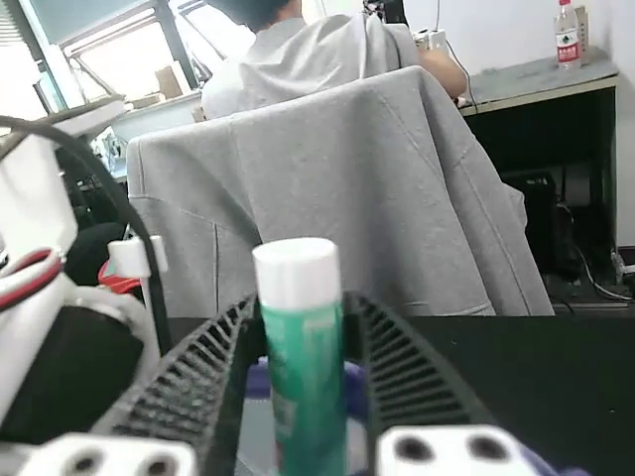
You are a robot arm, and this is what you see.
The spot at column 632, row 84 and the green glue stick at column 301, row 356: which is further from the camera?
The spot at column 632, row 84 is more distant.

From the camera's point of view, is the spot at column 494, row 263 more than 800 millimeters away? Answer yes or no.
no

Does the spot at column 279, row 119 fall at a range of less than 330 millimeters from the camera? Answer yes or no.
no

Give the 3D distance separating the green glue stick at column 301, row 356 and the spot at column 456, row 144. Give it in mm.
It comes to 452 millimeters.

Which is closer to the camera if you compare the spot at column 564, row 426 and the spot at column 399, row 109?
Looks like the spot at column 564, row 426.

